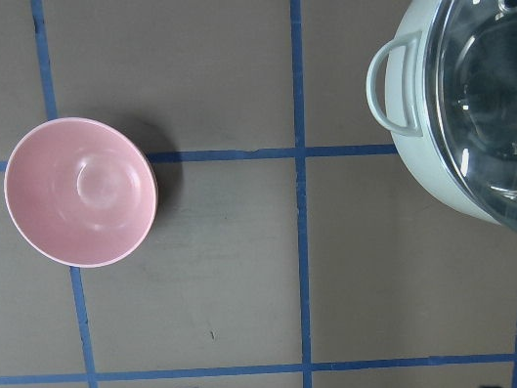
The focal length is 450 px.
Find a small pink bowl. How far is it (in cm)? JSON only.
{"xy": [80, 191], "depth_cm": 44.8}
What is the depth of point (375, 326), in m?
0.498
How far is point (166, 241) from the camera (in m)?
0.471
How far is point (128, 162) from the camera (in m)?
0.441
